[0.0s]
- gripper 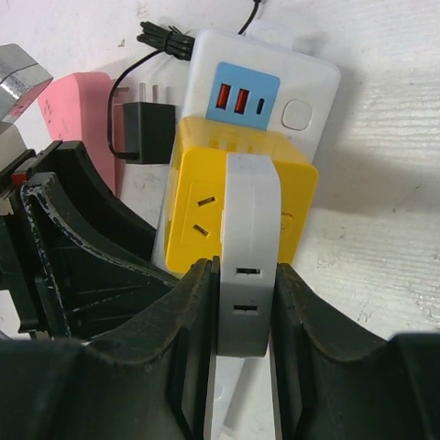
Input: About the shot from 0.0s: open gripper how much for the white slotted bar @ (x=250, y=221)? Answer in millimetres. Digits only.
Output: 16
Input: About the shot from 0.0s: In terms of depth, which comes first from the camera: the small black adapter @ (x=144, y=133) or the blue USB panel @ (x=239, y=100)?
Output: blue USB panel
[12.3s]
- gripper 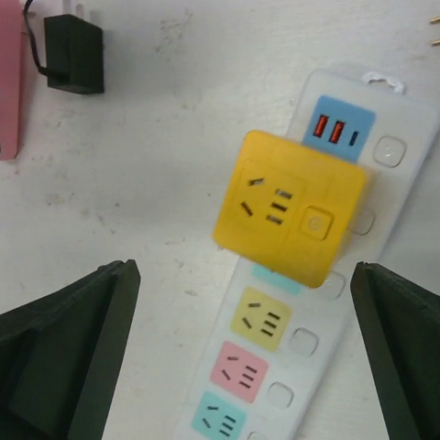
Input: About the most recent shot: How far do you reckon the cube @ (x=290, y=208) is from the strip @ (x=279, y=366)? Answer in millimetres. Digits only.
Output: 124
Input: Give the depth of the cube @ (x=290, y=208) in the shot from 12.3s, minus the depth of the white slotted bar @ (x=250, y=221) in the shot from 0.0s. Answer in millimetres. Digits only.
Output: 65
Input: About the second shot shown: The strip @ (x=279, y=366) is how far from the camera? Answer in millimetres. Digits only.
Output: 256
